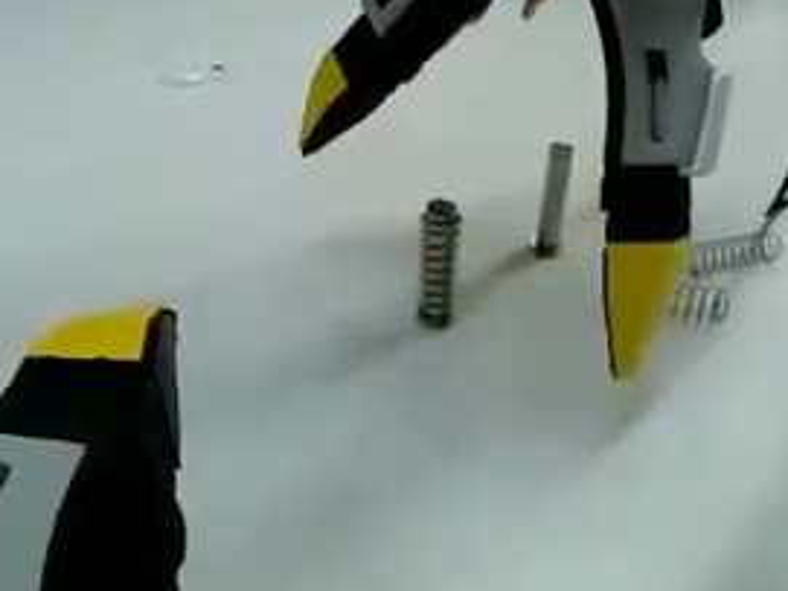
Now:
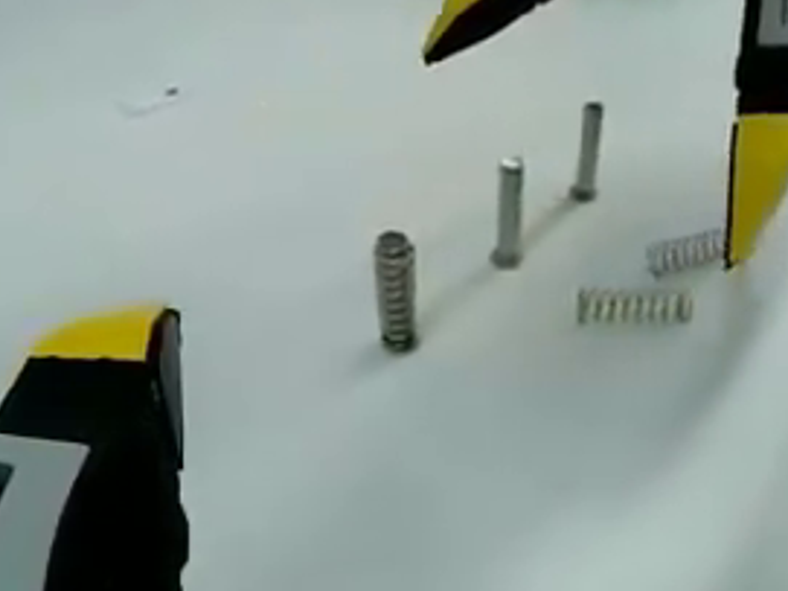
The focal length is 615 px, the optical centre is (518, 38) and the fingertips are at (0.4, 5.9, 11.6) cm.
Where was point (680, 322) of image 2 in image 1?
[714, 320]
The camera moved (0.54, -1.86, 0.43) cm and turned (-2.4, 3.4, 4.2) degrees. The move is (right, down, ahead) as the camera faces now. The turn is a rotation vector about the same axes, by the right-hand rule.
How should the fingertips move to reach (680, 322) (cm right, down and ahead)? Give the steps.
Match in image 1: (714, 320)
Lens distortion: noticeable, but triangulation still works here
With the camera's turn undone = (714, 320) rotated by (2.4, -3.4, -4.2) degrees = (690, 272)
Shift in y = 272 - 322 = -50 px
Pixels from centre = 272 - 38 = 234 px
Depth = (focal length × move down - pixels from centre × move ahead) / shift = (615 × (-1.86) - 234 × 0.43) / (-50) = (-1143.9 - 100.62) / (-50) = -1244.52 / (-50) = 24.9 cm
Right of the camera ≈ 7.3 cm
Down from the camera ≈ 12.8 cm
From the fingertips = (right, down, depth) - fingertips = (7.3, 12.8, 24.9) - (0.4, 5.9, 11.6) = (6.9, 6.9, 13.3) cm
Between the fingers? no
